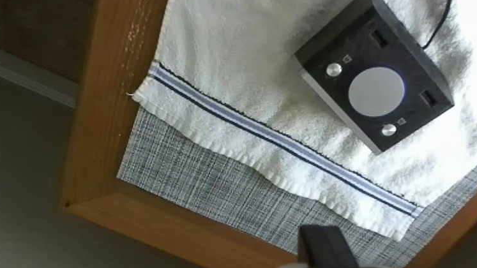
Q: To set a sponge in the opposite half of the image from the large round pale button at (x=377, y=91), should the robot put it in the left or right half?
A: Left.
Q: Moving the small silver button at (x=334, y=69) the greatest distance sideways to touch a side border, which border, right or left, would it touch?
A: Left.
